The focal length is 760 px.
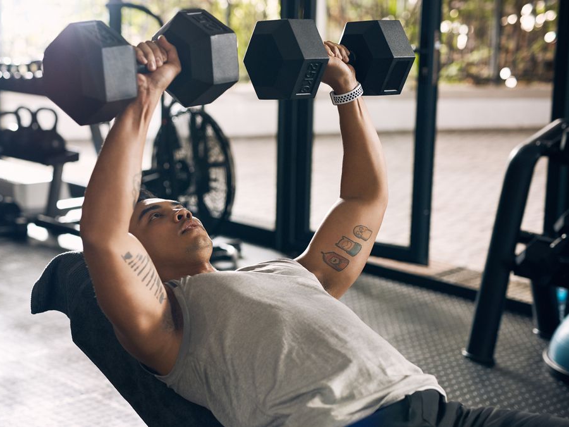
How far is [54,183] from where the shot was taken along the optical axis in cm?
361

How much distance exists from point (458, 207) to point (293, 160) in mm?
1461

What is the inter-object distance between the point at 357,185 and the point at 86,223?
1.85 feet

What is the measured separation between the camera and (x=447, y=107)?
7.30 m

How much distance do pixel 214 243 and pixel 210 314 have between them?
227cm

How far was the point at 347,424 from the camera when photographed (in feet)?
3.55

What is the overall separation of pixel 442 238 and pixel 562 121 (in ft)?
5.35

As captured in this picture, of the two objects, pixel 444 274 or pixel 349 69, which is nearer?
pixel 349 69

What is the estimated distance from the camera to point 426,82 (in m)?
2.99

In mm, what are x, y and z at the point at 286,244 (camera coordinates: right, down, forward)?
(10, 147, 3617)

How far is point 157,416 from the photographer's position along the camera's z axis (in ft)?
4.19

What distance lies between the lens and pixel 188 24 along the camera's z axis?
41.4 inches

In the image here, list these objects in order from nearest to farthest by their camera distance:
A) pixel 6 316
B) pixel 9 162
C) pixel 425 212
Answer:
pixel 6 316 → pixel 425 212 → pixel 9 162

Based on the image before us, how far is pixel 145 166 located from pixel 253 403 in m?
3.49

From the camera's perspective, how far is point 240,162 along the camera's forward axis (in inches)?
238

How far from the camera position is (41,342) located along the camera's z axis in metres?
2.44

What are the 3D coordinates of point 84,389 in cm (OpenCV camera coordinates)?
(-56, 49, 212)

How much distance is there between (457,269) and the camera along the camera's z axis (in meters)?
3.30

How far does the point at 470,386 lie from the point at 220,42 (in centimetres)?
149

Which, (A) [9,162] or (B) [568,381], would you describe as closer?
(B) [568,381]

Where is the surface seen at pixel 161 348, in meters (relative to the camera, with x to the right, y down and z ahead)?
(-0.19, 0.21, 1.16)

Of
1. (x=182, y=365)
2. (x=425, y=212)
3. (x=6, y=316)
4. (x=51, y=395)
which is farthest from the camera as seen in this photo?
(x=425, y=212)

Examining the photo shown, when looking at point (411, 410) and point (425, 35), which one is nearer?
point (411, 410)
